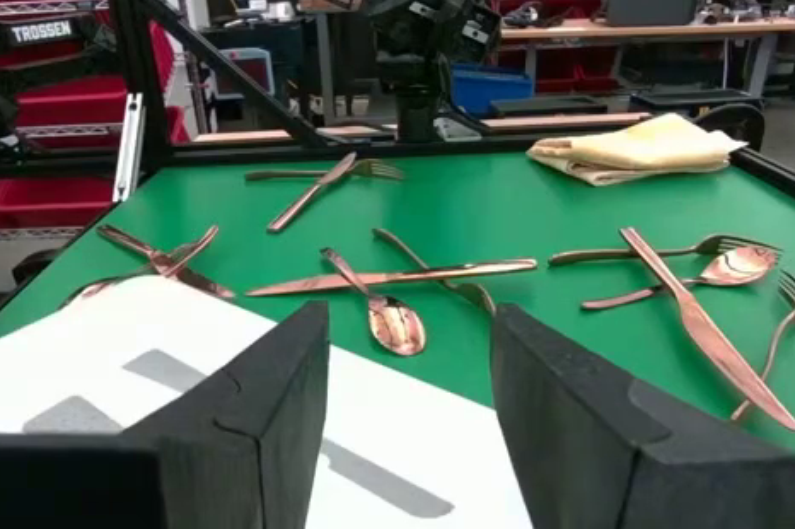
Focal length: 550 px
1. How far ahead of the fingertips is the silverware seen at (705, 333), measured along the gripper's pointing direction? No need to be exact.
20 cm
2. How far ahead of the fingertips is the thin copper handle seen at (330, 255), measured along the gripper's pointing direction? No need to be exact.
33 cm
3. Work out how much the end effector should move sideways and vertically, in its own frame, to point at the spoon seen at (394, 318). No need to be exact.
2 cm to the right, 14 cm down
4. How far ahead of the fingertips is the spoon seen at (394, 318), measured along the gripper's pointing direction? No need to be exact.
24 cm
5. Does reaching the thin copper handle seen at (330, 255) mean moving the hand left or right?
Left
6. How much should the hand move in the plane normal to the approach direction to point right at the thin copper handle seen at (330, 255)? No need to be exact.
3 cm to the left, 13 cm down
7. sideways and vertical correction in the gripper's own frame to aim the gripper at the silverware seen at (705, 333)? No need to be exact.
21 cm to the right, 13 cm down
